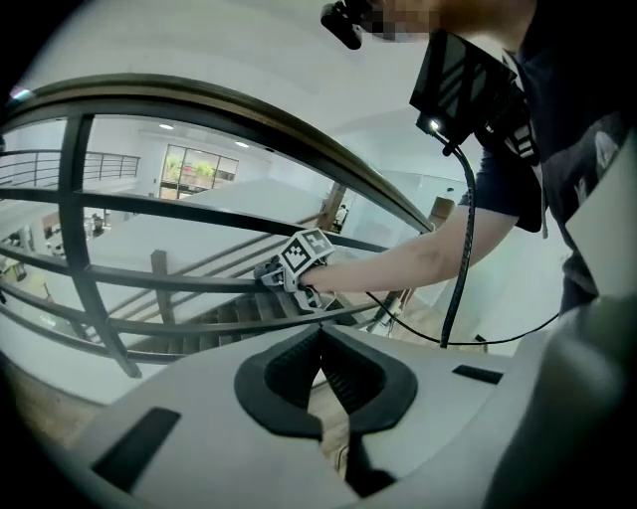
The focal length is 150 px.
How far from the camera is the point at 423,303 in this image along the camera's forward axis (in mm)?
2338

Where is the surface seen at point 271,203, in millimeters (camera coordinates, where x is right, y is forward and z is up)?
(-574, 1691, 590)

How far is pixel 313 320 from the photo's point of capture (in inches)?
23.28

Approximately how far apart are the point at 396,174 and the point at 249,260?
3561 mm

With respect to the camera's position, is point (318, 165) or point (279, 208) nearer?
point (318, 165)

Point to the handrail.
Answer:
[249,111]

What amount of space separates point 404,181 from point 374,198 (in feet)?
10.93

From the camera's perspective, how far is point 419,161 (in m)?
2.59

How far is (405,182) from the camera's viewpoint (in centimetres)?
289.5

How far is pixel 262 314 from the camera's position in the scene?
62.66 inches

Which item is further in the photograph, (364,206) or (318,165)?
(364,206)

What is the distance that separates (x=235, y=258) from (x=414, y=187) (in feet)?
11.62

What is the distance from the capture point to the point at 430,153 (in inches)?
93.37

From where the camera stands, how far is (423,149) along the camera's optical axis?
8.161 feet

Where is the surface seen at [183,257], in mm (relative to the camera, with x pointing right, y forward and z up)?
(-1574, 1392, -60)

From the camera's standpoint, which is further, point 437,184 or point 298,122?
point 437,184

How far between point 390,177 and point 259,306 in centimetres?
378.4

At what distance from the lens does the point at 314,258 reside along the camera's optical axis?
27.0 centimetres
